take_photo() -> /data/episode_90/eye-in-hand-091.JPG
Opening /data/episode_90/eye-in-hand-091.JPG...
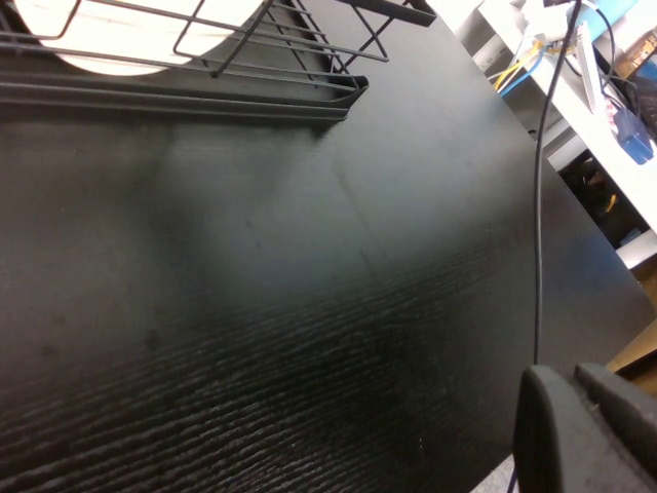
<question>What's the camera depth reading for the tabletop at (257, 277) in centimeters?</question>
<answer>41.3 centimeters.</answer>
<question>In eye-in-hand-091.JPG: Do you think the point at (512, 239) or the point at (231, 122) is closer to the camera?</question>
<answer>The point at (231, 122).</answer>
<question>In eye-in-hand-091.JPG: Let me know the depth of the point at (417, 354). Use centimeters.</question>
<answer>47.4 centimeters.</answer>
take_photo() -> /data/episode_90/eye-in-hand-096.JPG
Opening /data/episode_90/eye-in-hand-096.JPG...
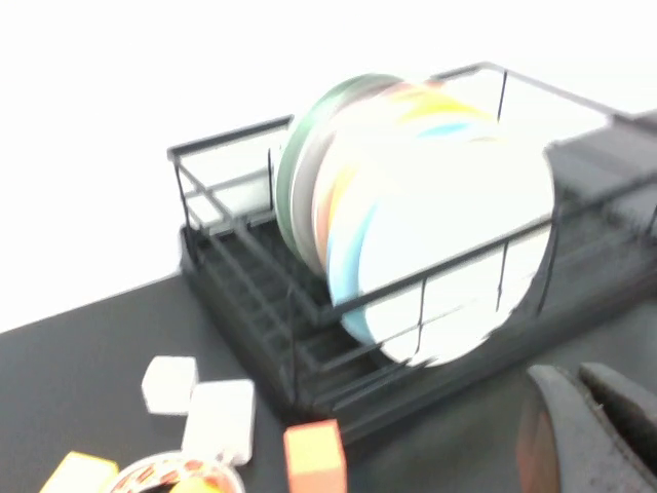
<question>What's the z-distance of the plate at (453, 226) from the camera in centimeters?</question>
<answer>48.1 centimeters.</answer>
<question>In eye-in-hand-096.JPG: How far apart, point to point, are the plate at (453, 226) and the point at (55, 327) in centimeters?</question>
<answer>39.1 centimeters.</answer>
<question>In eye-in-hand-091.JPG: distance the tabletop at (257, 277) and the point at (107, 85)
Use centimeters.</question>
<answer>16.0 centimeters.</answer>
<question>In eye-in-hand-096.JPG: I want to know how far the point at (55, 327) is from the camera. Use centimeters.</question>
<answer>60.4 centimeters.</answer>
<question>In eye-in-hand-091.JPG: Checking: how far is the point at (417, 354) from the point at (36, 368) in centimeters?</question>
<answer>27.7 centimeters.</answer>
